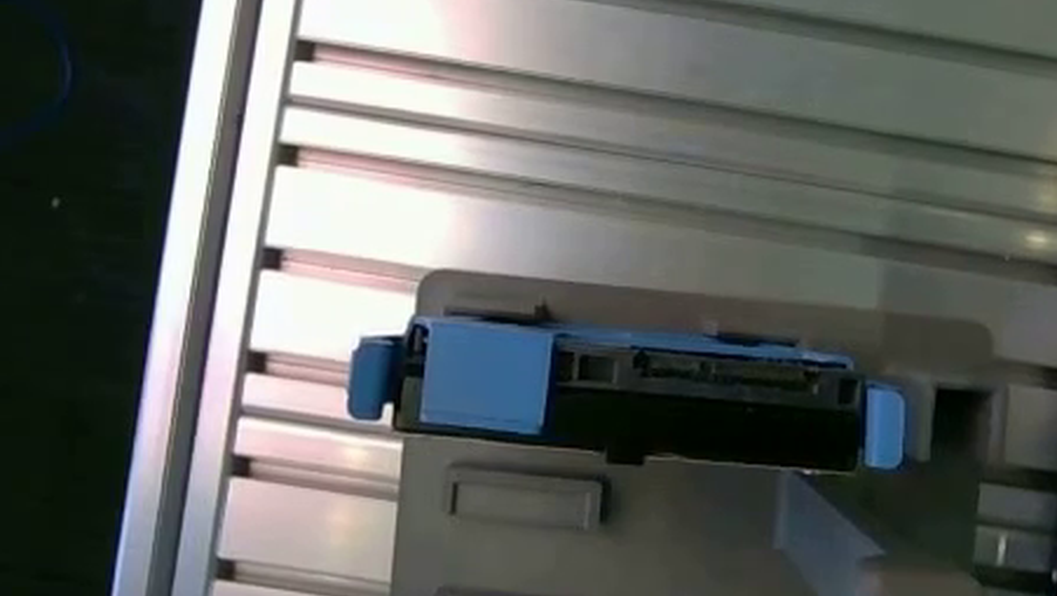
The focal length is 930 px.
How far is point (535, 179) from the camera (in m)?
0.353
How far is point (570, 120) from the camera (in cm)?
35.3
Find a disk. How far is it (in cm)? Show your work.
Location: (631, 393)
Edges: (353, 367), (884, 419)
Size in the image = √((884 − 353)² + (419 − 367)²) = 534 px
Real size ≈ 11.0 cm
Distance = focal length × real size ÷ size in the image = 930 × 11.0 ÷ 534 = 19.2 cm
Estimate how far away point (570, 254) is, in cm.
35.2
